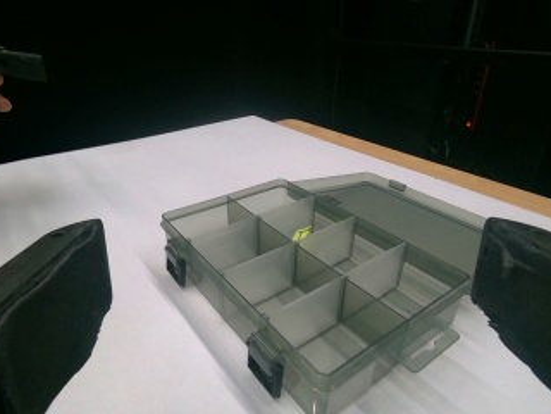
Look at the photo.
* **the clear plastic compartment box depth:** 229mm
